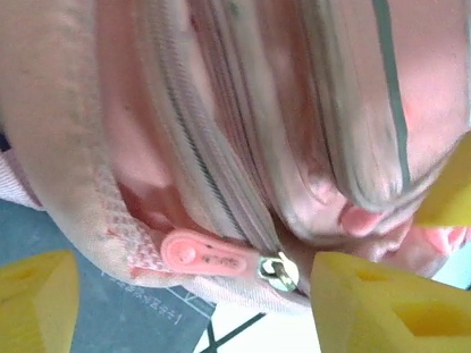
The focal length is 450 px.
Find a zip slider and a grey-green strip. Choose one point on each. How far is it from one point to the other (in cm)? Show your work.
Zip slider: at (190, 252), depth ≈ 14.0 cm
Grey-green strip: at (381, 6), depth ≈ 19.9 cm
Difference across the image ≈ 12.5 cm
Depth difference = 19.9 - 14.0 = 5.9 cm
Total distance = √(difference across the image² + depth difference²) = √(12.5² + 5.9²) = 13.8 cm
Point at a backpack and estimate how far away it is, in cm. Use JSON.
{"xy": [232, 44], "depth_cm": 16.1}
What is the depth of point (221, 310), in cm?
23.0
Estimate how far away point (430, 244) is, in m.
0.27
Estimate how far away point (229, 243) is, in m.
0.14
